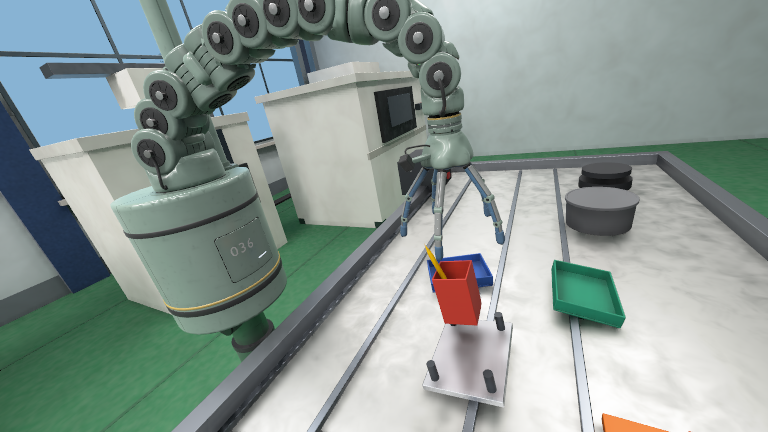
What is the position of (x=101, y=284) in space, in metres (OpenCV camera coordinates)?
(-2.959, 0.717, 3.038)

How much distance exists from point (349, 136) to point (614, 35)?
12.889 ft

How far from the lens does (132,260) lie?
2189mm

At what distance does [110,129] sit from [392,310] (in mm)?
4087

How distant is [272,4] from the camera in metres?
0.45

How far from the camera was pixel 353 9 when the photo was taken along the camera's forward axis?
43.6 centimetres

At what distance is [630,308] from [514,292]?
0.23 meters

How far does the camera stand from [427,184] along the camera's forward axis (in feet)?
4.81

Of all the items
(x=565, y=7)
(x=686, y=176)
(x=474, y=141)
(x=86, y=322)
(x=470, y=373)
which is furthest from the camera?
(x=474, y=141)

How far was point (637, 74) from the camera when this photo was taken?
393.3 centimetres

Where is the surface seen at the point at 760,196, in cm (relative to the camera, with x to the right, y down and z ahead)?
(315.4, -16.3, 242.9)

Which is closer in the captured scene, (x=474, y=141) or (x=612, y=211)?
(x=612, y=211)

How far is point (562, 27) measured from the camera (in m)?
4.07

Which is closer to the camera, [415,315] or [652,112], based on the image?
[415,315]

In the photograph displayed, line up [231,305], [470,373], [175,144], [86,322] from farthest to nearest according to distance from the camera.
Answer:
[86,322] → [231,305] → [175,144] → [470,373]

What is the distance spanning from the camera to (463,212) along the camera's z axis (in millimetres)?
1218

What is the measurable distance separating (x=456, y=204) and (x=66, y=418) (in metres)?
2.36

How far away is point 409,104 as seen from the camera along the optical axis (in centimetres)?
346.8

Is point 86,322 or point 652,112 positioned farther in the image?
point 652,112

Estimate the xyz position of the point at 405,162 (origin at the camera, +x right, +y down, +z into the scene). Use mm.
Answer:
(36, -90, 489)

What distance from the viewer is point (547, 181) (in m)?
1.38

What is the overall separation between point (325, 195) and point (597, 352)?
117.43 inches

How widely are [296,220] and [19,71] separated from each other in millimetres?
2812
